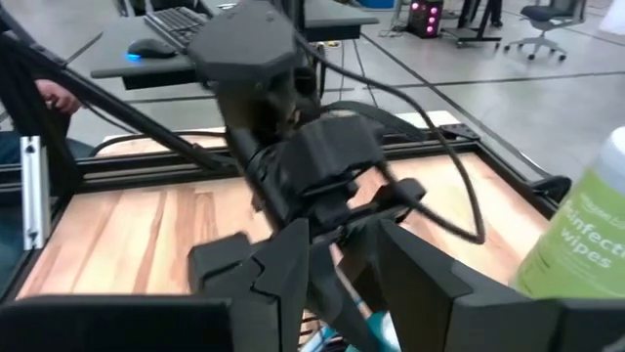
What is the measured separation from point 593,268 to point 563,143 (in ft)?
9.043

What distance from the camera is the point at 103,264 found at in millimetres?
400

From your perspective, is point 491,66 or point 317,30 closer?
point 317,30

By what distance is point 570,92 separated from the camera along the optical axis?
3200 millimetres

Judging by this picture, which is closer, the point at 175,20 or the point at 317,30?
the point at 317,30

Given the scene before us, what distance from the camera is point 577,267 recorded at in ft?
0.975

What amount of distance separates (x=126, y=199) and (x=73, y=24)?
4.364 meters

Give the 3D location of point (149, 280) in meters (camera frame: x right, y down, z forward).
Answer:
(-0.198, 0.126, 0.385)

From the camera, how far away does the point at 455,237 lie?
458mm

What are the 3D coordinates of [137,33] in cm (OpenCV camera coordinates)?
(-54.2, -44.4, 97.4)

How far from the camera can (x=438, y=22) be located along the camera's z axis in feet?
14.511

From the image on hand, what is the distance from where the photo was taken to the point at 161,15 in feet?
3.472

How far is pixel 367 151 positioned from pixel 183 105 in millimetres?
2762

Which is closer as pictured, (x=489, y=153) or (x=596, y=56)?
(x=489, y=153)

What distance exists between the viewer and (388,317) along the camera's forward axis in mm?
201

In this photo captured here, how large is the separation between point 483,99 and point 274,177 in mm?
3346

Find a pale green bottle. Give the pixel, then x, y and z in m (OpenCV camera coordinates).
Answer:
(586, 235), at (0.248, 0.052, 0.284)

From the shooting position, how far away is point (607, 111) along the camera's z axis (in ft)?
9.444
